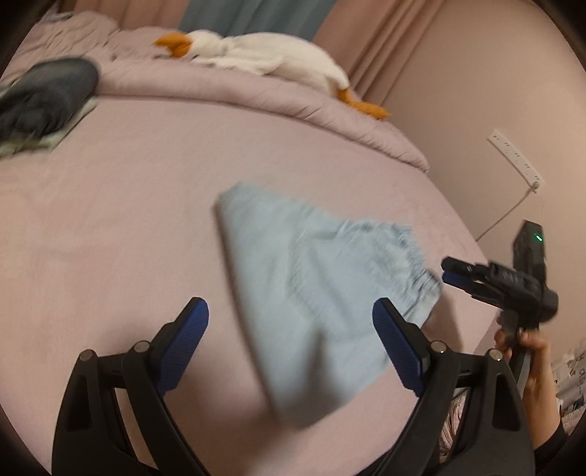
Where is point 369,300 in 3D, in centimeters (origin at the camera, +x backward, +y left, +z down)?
(-20.1, -7.4, 5.8)

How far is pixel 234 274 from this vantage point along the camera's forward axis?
175mm

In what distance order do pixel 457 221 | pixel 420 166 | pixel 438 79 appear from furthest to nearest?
pixel 438 79 > pixel 420 166 > pixel 457 221

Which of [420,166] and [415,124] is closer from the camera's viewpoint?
[420,166]

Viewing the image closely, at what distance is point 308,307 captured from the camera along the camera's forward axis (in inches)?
6.74

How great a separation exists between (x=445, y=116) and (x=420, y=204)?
0.942 metres

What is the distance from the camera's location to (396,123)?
123.8 centimetres

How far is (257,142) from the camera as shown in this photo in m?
0.347

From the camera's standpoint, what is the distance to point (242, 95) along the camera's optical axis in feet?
1.335

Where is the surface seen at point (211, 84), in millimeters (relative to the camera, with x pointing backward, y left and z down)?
(-366, 167, -324)

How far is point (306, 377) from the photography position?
139mm

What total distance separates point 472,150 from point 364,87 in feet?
2.622

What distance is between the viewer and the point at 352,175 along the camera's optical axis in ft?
1.354

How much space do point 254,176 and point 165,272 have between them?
6.99 inches

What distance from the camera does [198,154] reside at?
265mm

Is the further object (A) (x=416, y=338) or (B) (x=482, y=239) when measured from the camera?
(B) (x=482, y=239)

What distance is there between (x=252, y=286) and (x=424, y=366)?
0.431 feet
